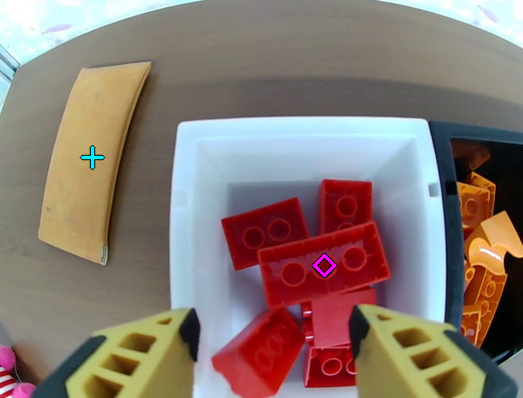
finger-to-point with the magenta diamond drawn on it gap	2 inches.
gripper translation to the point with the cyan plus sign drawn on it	6 inches to the left, 1 inch up, 5 inches forward.
